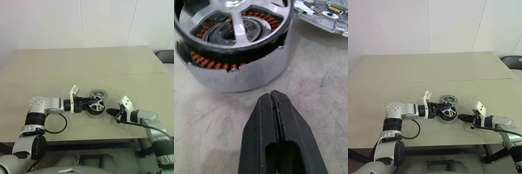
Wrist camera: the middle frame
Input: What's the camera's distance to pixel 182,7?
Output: about 10.0 centimeters
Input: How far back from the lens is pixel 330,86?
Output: about 9.9 centimeters
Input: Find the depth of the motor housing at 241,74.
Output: about 8.4 centimeters
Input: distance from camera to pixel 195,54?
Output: about 9.0 centimeters
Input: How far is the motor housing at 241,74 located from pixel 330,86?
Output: about 6.1 centimeters
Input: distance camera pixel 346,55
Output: about 11.7 centimeters
